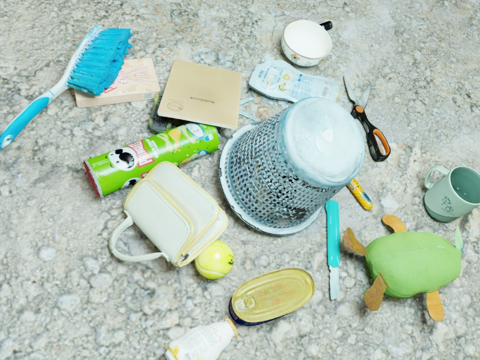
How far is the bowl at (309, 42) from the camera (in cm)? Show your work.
Edges: (280, 42), (332, 42)
Actual size parallel to the image plane ≈ 11.6 cm
Apparent size = 332 - 280 = 52 px
Focal length ≈ 460 px
Depth = focal length · actual size / apparent size = 460 · 11.6 / 52 = 102.6 cm
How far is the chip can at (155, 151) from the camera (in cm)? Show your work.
Edges: (89, 179), (216, 129)
Actual size parallel to the image plane ≈ 24.6 cm
Apparent size = √((216 - 89)² + (179 - 129)²) = 136 px
Depth = focal length · actual size / apparent size = 460 · 24.6 / 136 = 83.2 cm
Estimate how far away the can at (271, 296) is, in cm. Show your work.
Edges: (229, 311), (313, 280)
Actual size parallel to the image plane ≈ 15.1 cm
Apparent size = √((313 - 229)² + (311 - 280)²) = 90 px
Depth = focal length · actual size / apparent size = 460 · 15.1 / 90 = 77.2 cm
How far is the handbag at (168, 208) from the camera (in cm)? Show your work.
Edges: (120, 259), (197, 183)
Actual size parallel to the image plane ≈ 17.8 cm
Apparent size = √((197 - 120)² + (259 - 183)²) = 108 px
Depth = focal length · actual size / apparent size = 460 · 17.8 / 108 = 75.8 cm
